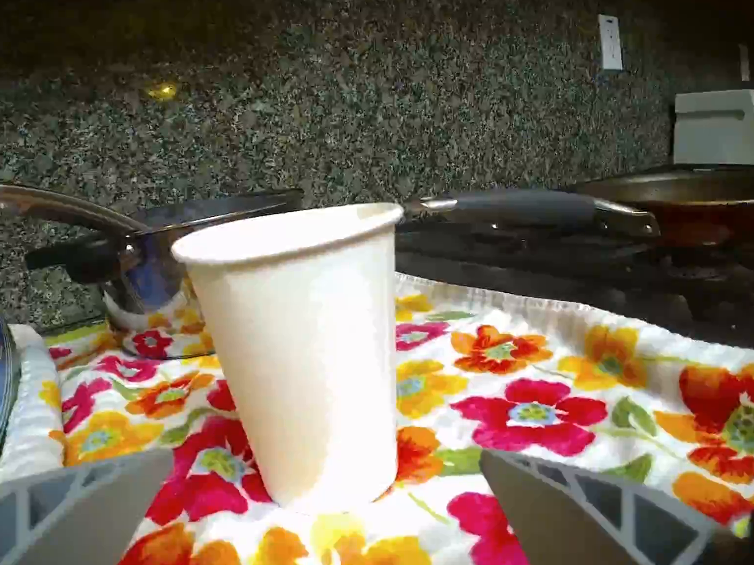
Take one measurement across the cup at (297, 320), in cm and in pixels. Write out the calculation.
Actual size ≈ 12.4 cm
Edges: (285, 213), (320, 510)
Size in the image = √((320 − 285)² + (510 − 213)²) = 299 px
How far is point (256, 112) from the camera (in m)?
0.608
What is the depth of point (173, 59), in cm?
54.8
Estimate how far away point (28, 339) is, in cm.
38.6
